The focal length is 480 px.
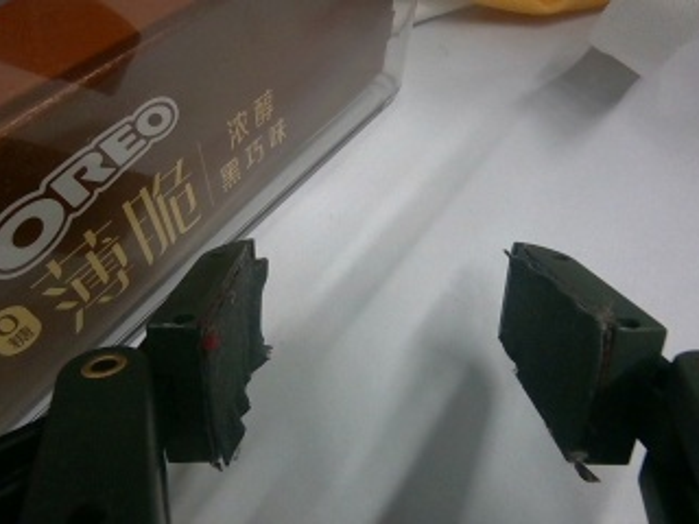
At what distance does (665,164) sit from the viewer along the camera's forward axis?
0.523 ft

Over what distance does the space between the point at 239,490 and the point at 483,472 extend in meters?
0.052

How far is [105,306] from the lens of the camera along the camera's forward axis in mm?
97

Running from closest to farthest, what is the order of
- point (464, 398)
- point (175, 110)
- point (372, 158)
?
point (175, 110) < point (464, 398) < point (372, 158)

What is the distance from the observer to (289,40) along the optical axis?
0.345 feet

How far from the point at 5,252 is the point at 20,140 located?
0.70 inches

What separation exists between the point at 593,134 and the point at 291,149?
0.348 ft

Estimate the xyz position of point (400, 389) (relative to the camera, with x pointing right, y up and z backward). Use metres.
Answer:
(0.012, -0.030, -0.111)

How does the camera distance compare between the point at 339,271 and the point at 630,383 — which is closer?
the point at 630,383

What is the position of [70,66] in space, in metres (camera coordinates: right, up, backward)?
(-0.041, 0.028, -0.068)

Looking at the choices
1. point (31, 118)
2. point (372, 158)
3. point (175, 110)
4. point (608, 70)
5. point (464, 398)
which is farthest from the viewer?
point (608, 70)

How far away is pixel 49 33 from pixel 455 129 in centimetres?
12.4

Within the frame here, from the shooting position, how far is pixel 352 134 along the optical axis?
154mm

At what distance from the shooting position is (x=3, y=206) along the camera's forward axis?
6.7 centimetres

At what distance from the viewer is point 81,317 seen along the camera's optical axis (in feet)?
0.304

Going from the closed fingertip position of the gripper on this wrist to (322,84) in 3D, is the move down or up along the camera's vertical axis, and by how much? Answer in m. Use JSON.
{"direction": "up", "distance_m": 0.056}

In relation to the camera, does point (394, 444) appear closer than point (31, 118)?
No

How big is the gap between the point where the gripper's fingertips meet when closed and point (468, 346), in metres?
0.027

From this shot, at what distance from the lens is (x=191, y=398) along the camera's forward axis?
0.065 m

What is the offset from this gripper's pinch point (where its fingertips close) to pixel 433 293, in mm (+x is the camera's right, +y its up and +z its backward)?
(15, -1, -12)

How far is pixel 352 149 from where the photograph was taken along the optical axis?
0.500ft

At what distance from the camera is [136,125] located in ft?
0.264

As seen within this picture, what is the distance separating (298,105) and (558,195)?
0.277 feet

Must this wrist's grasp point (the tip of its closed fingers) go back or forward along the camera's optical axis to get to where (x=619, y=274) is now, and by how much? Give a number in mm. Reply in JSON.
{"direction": "forward", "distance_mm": 20}

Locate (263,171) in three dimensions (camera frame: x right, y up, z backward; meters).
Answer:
(-0.023, 0.024, -0.124)

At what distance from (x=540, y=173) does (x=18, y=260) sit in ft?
0.464

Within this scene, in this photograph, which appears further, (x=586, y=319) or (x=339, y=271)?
(x=339, y=271)
